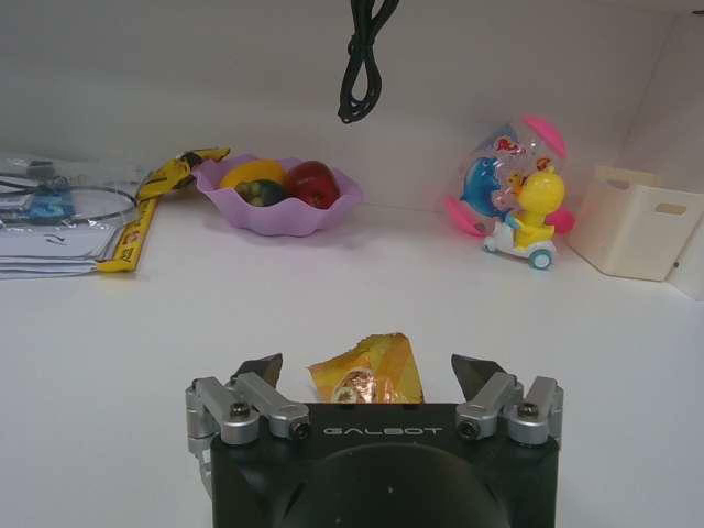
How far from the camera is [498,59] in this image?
1.997 ft

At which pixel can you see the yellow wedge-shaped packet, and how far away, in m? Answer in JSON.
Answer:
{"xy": [366, 371], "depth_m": 0.237}

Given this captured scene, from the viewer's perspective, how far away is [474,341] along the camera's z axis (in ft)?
1.219

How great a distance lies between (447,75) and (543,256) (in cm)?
29.2

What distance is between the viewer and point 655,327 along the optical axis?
1.443 ft

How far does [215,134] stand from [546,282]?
49.5 centimetres

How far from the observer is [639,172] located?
60.3cm

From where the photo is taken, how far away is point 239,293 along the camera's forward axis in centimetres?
39.3

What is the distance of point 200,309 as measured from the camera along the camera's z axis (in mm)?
361

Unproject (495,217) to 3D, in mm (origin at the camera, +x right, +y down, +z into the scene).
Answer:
(199, -67, 574)

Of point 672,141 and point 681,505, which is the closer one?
point 681,505

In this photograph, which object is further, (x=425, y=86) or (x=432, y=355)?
(x=425, y=86)

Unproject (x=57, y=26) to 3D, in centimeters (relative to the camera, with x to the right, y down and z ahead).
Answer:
(-37.7, -31.4, 55.8)

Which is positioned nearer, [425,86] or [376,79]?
[376,79]

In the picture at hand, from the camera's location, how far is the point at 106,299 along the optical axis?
353 millimetres

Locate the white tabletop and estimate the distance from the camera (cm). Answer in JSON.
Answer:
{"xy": [330, 296], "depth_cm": 40.9}

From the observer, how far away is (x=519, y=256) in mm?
569

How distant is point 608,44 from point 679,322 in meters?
0.406

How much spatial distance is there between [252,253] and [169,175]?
187 millimetres
